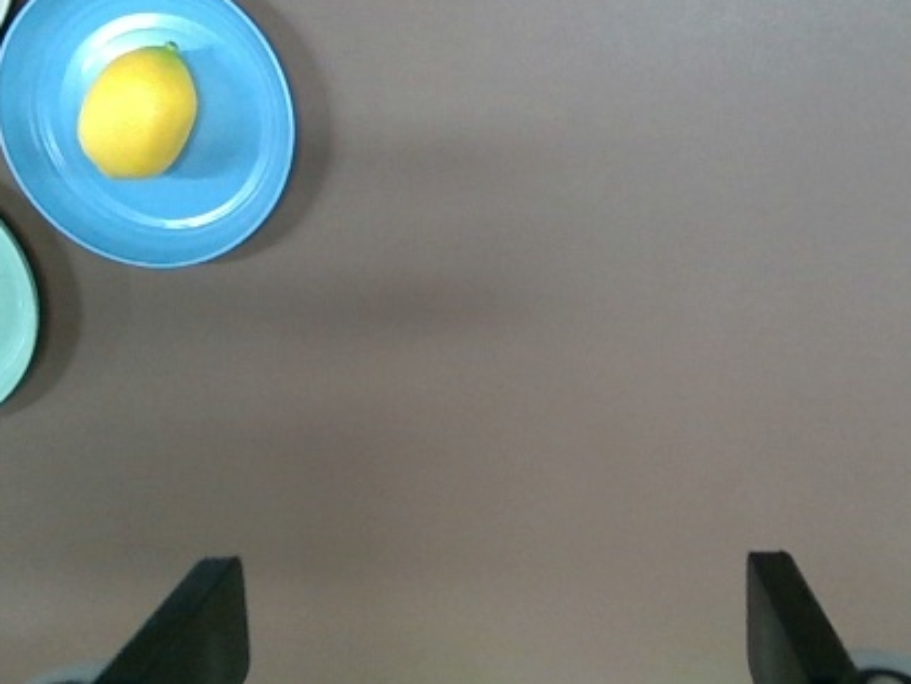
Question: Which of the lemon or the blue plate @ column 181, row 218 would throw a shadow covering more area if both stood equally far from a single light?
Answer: the blue plate

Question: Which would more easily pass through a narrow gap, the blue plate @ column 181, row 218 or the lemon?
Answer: the lemon

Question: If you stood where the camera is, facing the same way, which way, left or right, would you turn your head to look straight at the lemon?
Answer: left

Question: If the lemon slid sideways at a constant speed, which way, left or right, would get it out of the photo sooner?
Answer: left

